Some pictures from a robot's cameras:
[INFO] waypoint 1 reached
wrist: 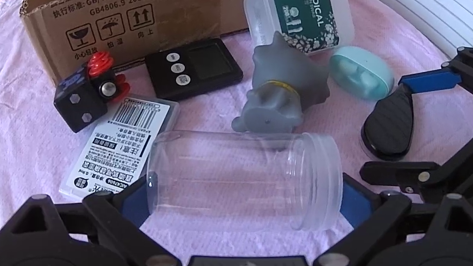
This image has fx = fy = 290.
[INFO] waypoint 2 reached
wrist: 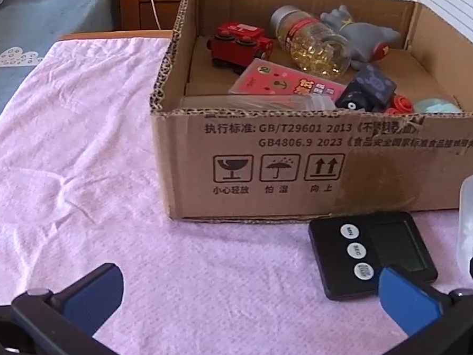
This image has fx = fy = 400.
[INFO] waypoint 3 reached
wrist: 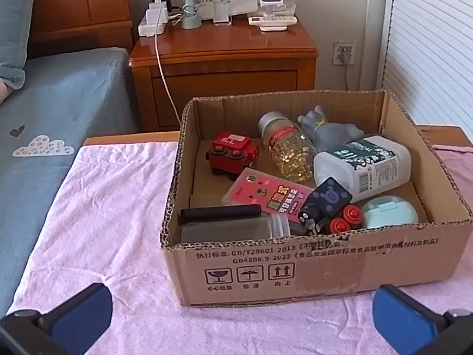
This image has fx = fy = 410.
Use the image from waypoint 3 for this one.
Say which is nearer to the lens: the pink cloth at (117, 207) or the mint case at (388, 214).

mint case

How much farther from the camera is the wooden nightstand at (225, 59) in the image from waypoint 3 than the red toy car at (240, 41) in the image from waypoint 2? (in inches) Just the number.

25.7

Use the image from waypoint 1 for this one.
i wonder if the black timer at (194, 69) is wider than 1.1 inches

Yes.

